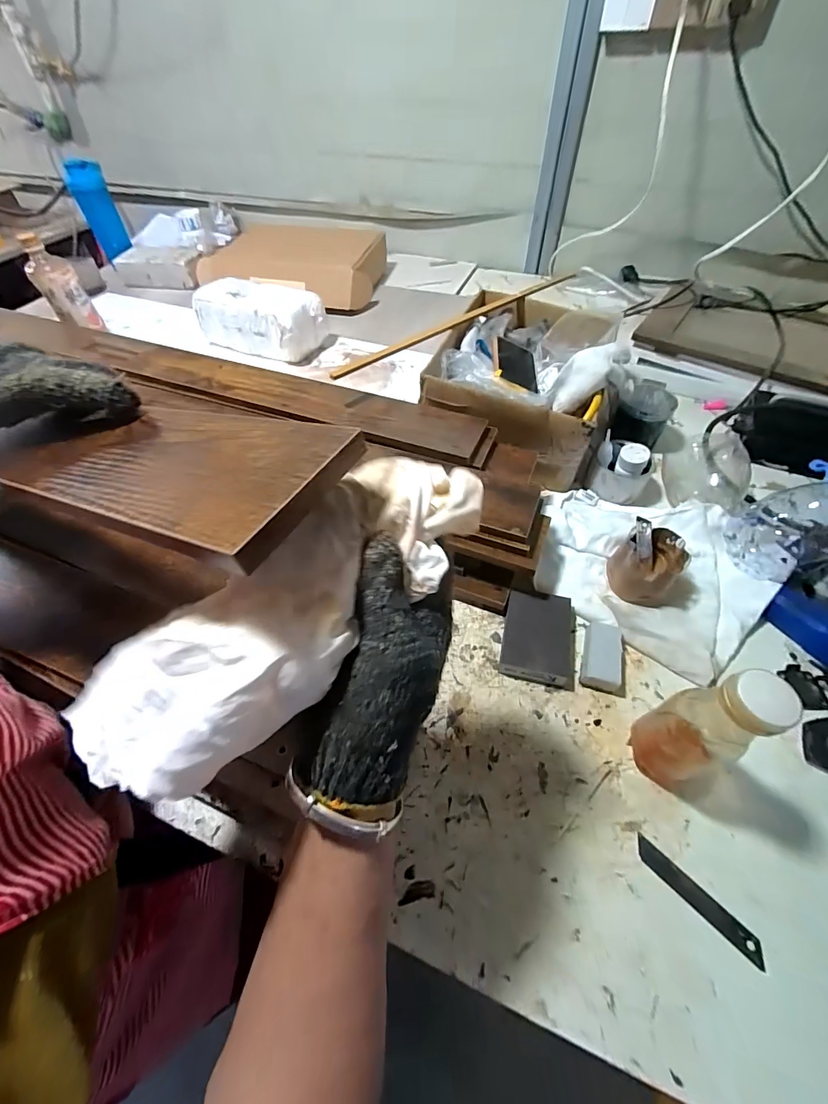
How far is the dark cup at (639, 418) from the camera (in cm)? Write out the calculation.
Endpoints: (655, 381), (634, 442)
Real size ≈ 10.3 cm
Apparent size = √((655 - 634)² + (442 - 381)²) = 65 px
Focal length ≈ 420 px
Depth = focal length · real size / apparent size = 420 · 10.3 / 65 = 66.6 cm
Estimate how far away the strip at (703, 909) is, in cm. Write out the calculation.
Endpoints: (637, 842), (763, 959)
Real size ≈ 13.6 cm
Apparent size = √((763 - 637)² + (959 - 842)²) = 172 px
Depth = focal length · real size / apparent size = 420 · 13.6 / 172 = 33.2 cm
